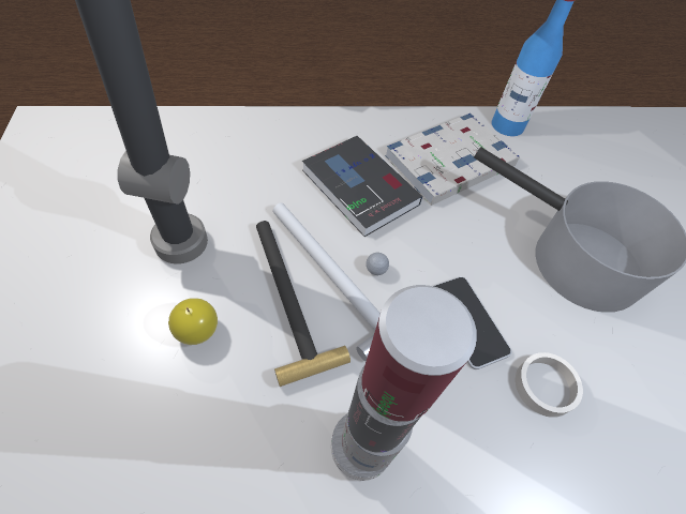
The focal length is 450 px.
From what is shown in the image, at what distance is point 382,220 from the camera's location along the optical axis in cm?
82.3

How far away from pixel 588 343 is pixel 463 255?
24.7 centimetres

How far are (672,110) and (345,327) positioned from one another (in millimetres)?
1017

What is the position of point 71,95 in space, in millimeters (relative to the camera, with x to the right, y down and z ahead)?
(-1378, -818, 2272)

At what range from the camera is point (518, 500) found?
23.39 inches

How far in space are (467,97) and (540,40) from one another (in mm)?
1733

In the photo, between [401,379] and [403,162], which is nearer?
[401,379]

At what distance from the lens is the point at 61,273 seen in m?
0.739

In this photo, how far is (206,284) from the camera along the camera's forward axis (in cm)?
74.6

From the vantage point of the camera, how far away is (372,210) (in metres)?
0.827

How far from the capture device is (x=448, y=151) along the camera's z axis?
93.0 centimetres

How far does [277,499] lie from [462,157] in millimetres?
704

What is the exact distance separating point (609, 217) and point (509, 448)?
48.0cm

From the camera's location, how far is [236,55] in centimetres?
256.5

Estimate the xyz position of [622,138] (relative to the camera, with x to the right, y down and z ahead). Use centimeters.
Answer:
(64.5, -27.3, 103.4)

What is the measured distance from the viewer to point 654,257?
78.7cm

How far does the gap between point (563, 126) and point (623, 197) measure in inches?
12.45

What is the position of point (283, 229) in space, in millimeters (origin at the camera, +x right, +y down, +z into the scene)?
(-109, -50, 821)

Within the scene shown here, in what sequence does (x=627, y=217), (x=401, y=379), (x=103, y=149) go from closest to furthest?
1. (x=401, y=379)
2. (x=627, y=217)
3. (x=103, y=149)

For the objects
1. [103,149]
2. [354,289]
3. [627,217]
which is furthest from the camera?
[103,149]

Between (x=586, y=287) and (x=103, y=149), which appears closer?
(x=586, y=287)

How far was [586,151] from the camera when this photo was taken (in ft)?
3.283
